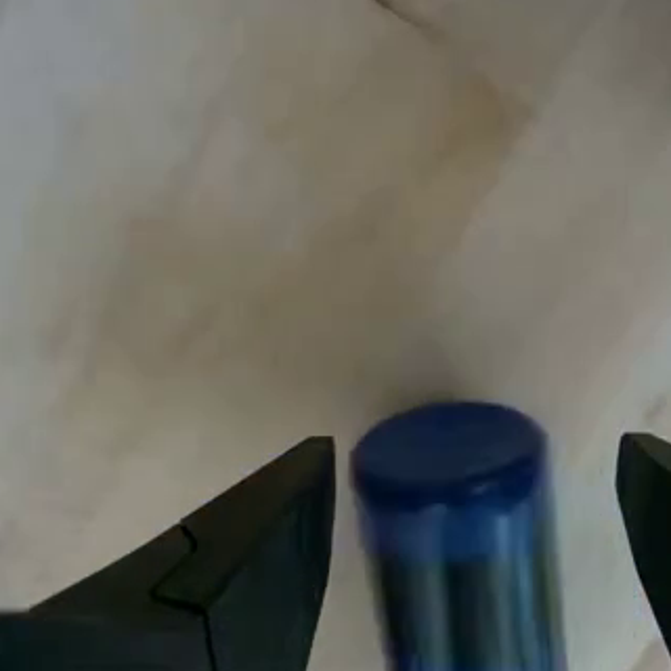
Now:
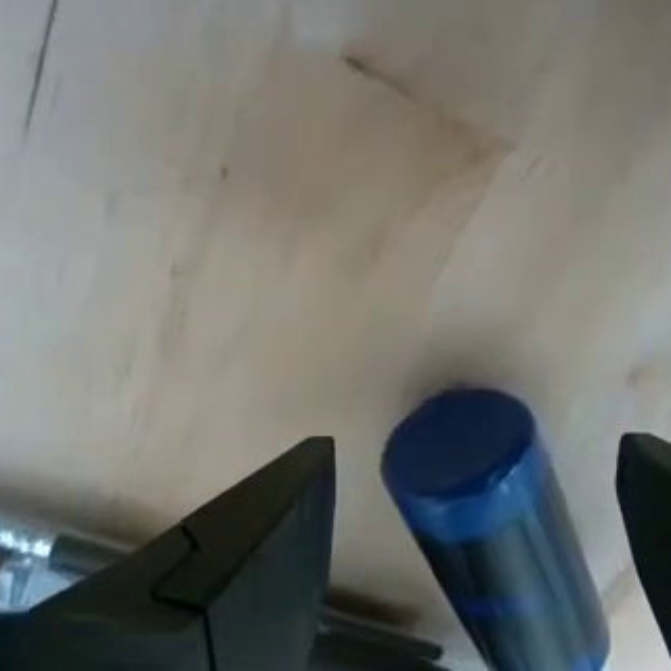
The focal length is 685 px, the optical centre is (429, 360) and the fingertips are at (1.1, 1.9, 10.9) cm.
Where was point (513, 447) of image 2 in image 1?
[510, 464]
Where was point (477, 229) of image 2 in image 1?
[491, 209]
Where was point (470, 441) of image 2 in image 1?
[459, 446]
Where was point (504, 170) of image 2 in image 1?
[526, 143]
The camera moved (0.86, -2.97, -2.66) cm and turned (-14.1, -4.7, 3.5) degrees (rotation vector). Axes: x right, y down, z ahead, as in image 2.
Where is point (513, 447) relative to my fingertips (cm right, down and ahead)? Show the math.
In image 1: (510, 464)
Lens distortion: small
Corrected for the turn = (510, 464) rotated by (14.1, 4.7, -3.5) degrees = (568, 288)
Parallax in y = 288 - 447 = -159 px
Pixels from centre = 288 - 360 = -72 px
Depth = (focal length * move down - pixels from centre * move ahead) / parallax = (685 * (-2.97) - (-72) * (-2.66)) / (-159) = (-2034.45 - 191.52) / (-159) = -2225.97 / (-159) = 14.0 cm
Right of the camera = (x - centre x) * depth / focal length = (513 - 429) * 14.0 / 685 = 1.7 cm
Down from the camera = (y - centre y) * depth / focal length = (447 - 360) * 14.0 / 685 = 1.8 cm
Offset = (right, down, depth) - fingertips = (1.7, 1.8, 14.0) - (1.1, 1.9, 10.9) = (0.6, -0.1, 3.1) cm
Between the fingers? no
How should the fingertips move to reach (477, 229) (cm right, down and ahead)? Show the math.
In image 1: (491, 209)
Lens distortion: small
Corrected for the turn = (491, 209) rotated by (14.1, 4.7, -3.5) degrees = (541, 9)
Parallax in y = 9 - 229 = -220 px
Pixels from centre = 9 - 360 = -351 px
Depth = (focal length * move down - pixels from centre * move ahead) / parallax = (685 * (-2.97) - (-351) * (-2.66)) / (-220) = (-2034.45 - 933.66) / (-220) = -2968.11 / (-220) = 13.5 cm
Right of the camera = (x - centre x) * depth / focal length = (477 - 429) * 13.5 / 685 = 0.9 cm
Down from the camera = (y - centre y) * depth / focal length = (229 - 360) * 13.5 / 685 = -2.6 cm
Offset = (right, down, depth) - fingertips = (0.9, -2.6, 13.5) - (1.1, 1.9, 10.9) = (-0.2, -4.5, 2.6) cm
Between the fingers? no
